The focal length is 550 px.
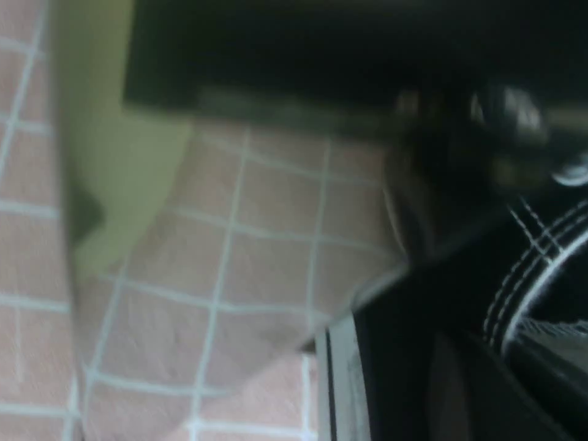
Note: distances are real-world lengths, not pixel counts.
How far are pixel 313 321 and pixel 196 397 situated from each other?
65 mm

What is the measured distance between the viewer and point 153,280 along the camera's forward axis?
0.799 ft

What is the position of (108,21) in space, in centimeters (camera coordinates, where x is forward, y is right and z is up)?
(28.6, -9.7, 10.4)

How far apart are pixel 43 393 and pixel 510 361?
0.176m

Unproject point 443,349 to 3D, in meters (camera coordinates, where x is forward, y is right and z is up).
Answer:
(0.110, 0.029, -0.025)

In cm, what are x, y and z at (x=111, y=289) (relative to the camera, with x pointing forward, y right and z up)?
(23.4, -7.9, -3.0)

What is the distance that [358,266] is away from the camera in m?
0.276

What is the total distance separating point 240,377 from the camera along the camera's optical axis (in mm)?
240

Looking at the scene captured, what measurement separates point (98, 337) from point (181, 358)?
0.036 meters

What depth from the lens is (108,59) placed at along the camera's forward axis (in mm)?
279

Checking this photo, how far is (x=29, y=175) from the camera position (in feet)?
0.790

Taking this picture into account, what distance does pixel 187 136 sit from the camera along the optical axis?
10.93 inches

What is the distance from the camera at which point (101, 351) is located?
222mm

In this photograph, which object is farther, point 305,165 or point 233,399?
point 305,165

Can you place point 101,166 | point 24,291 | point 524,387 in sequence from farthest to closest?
point 101,166 > point 24,291 > point 524,387

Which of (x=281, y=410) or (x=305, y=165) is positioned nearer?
(x=281, y=410)

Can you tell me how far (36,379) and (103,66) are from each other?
0.511 feet

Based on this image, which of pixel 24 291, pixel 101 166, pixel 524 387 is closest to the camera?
pixel 524 387

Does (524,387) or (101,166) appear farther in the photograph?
(101,166)

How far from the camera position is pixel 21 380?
0.676 feet

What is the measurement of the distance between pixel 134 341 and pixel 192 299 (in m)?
0.032

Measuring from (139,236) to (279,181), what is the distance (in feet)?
0.251

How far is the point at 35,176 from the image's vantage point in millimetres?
242
